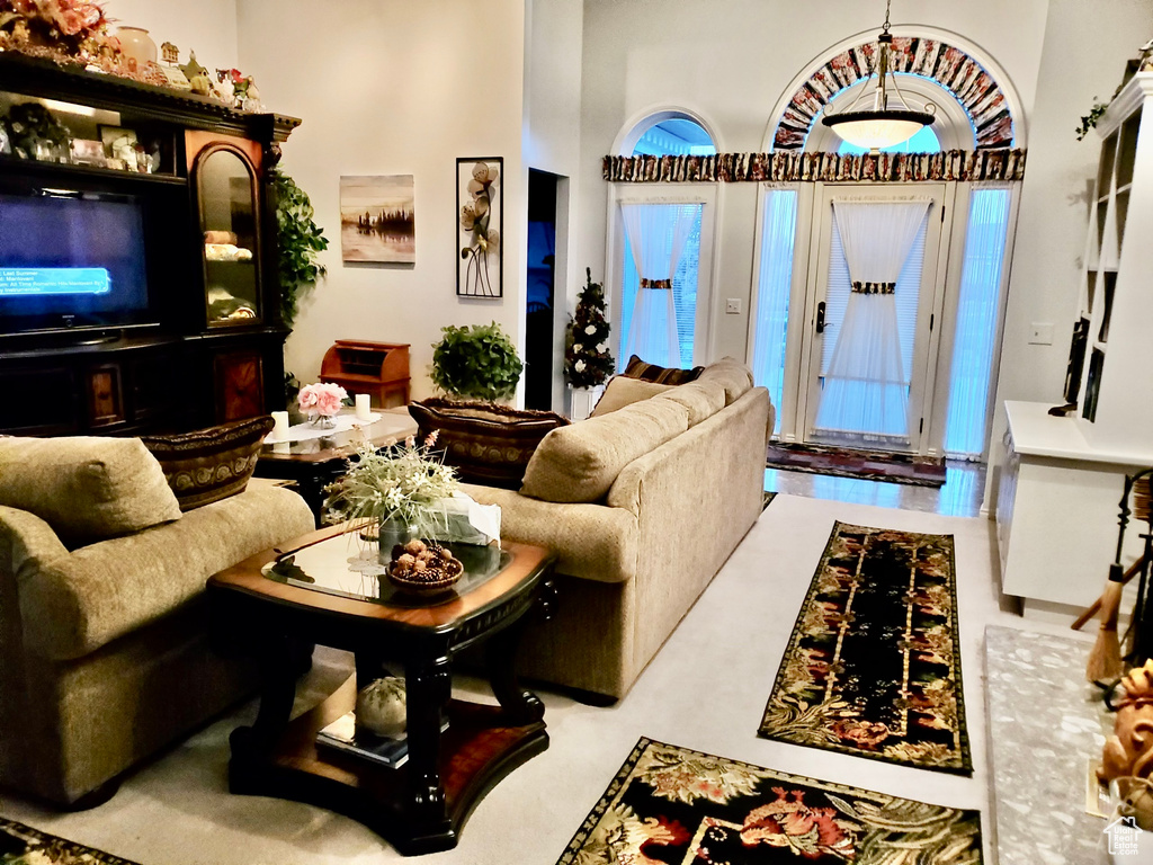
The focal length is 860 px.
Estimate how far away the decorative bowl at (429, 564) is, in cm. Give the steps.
Endpoints: (385, 569), (463, 568)
Physical size ≈ 20.5 cm
Size in pixels = sqrt((463 - 385)^2 + (569 - 568)^2) = 78 px
Distance = focal length * physical size / size in pixels = 860 * 20.5 / 78 = 226.0 cm
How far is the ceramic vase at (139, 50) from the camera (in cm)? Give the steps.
Endpoints: (133, 26), (133, 70)
Physical size ≈ 27.1 cm
Size in pixels = 70 - 26 = 44 px
Distance = focal length * physical size / size in pixels = 860 * 27.1 / 44 = 529.7 cm
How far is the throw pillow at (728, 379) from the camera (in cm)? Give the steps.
Endpoints: (711, 363), (745, 393)
Physical size ≈ 24.6 cm
Size in pixels = sqrt((745 - 711)^2 + (393 - 363)^2) = 45 px
Distance = focal length * physical size / size in pixels = 860 * 24.6 / 45 = 470.1 cm
